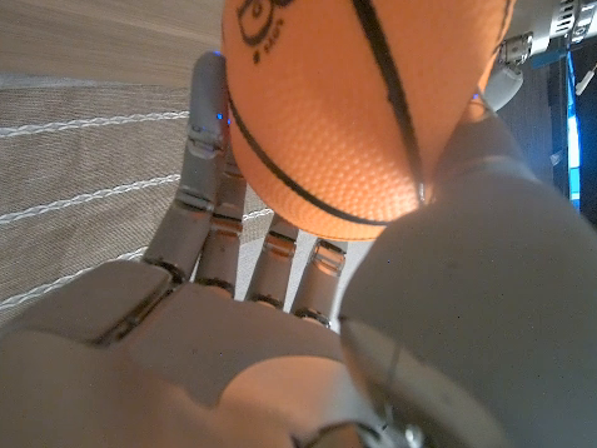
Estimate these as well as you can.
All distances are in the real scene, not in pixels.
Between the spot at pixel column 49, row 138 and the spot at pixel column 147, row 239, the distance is 190 mm.
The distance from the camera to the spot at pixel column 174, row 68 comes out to 437 mm.
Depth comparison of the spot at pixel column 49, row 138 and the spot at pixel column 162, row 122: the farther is the spot at pixel column 162, row 122.
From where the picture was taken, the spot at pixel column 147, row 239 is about 475 mm away.
